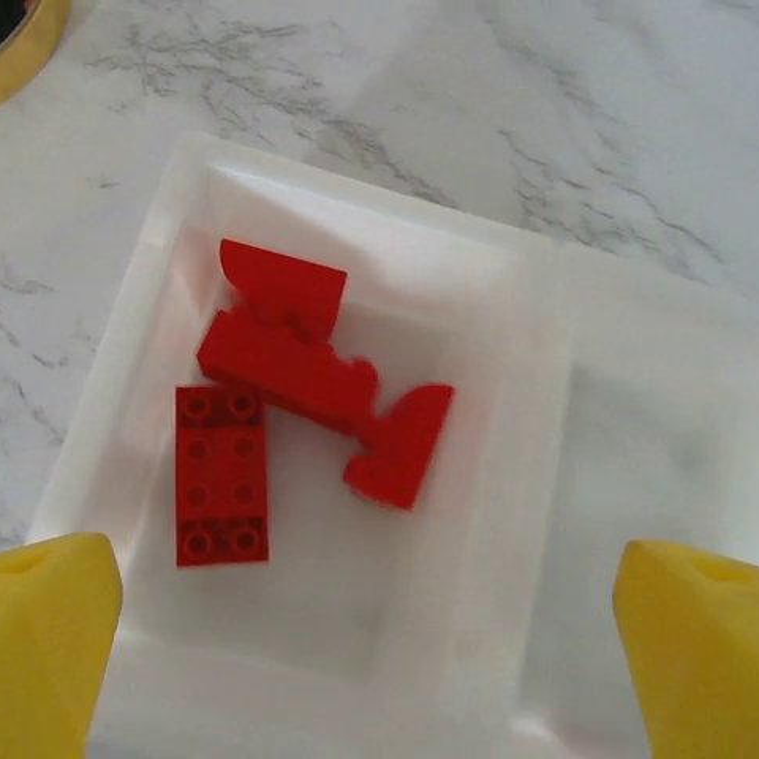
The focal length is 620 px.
Would a person carrying the marble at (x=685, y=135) over to the red lego at (x=222, y=498) have to move it toward the right or the left side of the photo? Answer in JSON.
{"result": "left"}
Where is the red lego at (x=222, y=498) vertically in the frame compared to the marble, up or down? Answer in JSON.
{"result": "down"}
